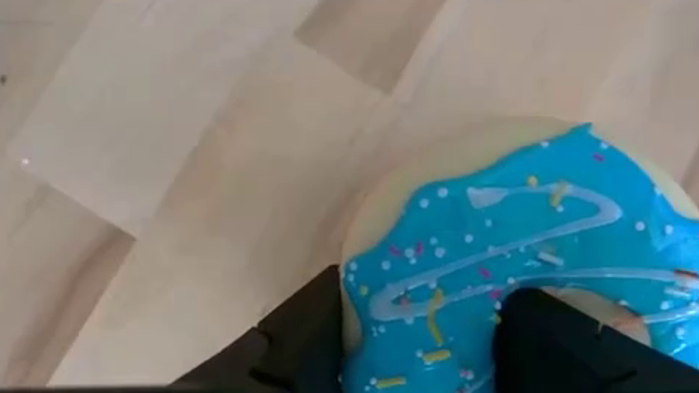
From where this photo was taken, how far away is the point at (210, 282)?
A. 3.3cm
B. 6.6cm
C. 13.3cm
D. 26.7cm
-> C
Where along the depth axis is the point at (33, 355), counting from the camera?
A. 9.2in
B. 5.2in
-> B
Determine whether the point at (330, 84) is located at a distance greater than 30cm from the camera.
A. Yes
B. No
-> B
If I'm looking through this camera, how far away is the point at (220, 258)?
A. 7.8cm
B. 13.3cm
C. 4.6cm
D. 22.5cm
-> B
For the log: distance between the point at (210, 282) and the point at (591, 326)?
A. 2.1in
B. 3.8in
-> B
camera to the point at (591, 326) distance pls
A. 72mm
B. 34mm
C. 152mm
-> A
